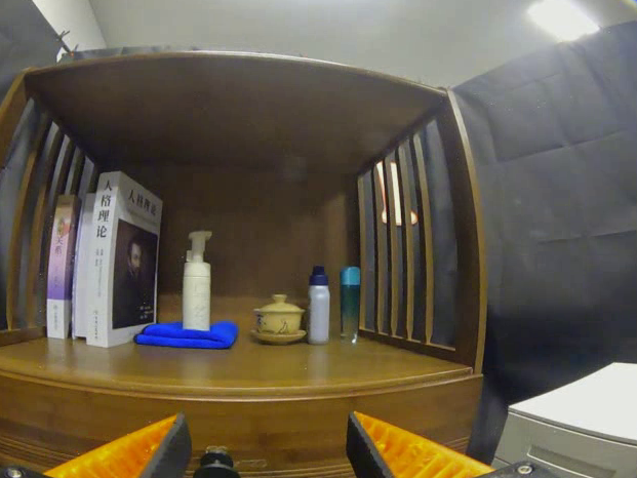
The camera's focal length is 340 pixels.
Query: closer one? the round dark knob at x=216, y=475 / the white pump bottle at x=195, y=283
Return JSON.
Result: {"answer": "round dark knob"}
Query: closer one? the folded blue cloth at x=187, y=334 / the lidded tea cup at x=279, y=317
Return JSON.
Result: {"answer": "folded blue cloth"}
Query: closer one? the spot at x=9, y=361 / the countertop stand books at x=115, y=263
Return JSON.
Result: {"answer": "spot at x=9, y=361"}
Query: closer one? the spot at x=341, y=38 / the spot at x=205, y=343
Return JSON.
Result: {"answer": "spot at x=205, y=343"}
